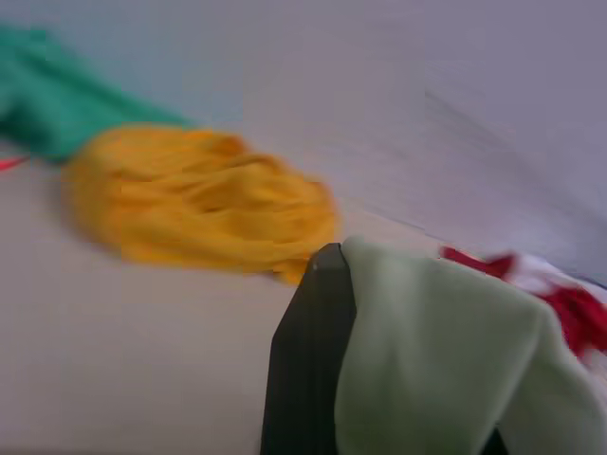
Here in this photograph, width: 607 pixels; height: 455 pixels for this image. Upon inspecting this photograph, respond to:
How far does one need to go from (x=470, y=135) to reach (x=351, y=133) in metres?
0.20

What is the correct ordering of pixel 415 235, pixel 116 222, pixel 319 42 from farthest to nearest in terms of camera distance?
pixel 415 235 → pixel 319 42 → pixel 116 222

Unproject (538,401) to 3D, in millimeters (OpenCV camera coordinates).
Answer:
(40, 30, 63)

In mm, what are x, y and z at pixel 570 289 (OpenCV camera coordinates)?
(287, 65, 397)

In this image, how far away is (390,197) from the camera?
0.63 metres

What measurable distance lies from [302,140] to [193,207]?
273 mm

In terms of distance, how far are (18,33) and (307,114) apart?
0.32 meters

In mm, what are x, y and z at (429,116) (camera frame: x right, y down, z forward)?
(185, -167, 550)

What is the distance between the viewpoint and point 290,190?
353 mm

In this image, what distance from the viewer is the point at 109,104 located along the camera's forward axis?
14.13 inches

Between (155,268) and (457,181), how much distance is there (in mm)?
529

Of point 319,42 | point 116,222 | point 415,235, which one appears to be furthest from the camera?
point 415,235

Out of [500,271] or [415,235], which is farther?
[415,235]

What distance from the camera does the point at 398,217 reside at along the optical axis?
65.6cm

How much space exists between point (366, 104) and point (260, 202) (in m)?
0.28

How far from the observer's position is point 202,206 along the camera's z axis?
31.4 centimetres

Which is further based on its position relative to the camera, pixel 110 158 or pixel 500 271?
pixel 500 271

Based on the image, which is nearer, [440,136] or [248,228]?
[248,228]

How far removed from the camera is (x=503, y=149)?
610 millimetres

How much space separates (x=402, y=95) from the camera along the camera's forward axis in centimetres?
52.3

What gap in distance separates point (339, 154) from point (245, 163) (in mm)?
244

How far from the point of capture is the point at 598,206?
28.85 inches

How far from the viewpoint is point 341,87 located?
0.50 m
